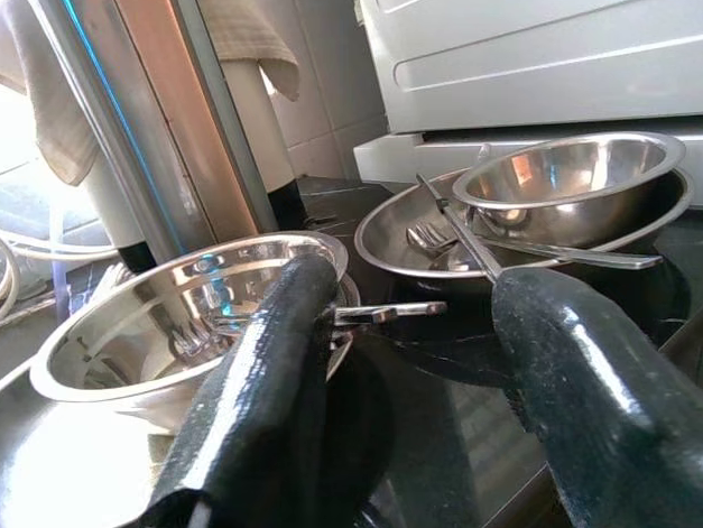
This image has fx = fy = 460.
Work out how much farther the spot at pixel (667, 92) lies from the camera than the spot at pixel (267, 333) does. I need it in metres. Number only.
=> 0.236
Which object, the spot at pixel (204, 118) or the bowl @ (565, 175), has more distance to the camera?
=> spot at pixel (204, 118)
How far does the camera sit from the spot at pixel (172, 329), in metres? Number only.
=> 0.245
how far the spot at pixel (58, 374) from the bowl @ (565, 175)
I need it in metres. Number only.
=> 0.294
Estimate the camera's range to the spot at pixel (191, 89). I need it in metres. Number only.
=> 0.340
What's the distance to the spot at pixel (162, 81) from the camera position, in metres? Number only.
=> 0.332
